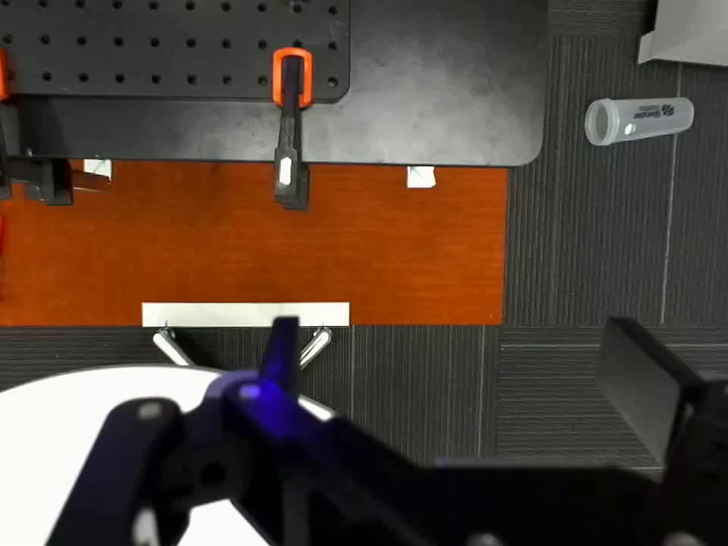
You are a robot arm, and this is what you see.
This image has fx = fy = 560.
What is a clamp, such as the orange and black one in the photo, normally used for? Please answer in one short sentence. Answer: It is normally used to hold objects firmly in place.
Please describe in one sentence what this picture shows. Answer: The picture shows a downward view past a dark gripper of a black work surface with an orange and black clamp, a reddish-brown wooden surface, a round white surface, and a translucent cylindrical container on a dark grey carpeted floor.
Along the viewing direction, how far away is the spot at (306, 319) (inches)? Tell me briefly. Answer: Estimated at 46 inches.
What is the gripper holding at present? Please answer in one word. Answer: Nothing
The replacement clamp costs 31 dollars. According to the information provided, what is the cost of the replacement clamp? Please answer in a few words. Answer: 31 dollars
Which one is deeper in the image, the spot at (587, 37) or the black bench seen at (445, 84)? Tell me briefly. Answer: the spot at (587, 37)
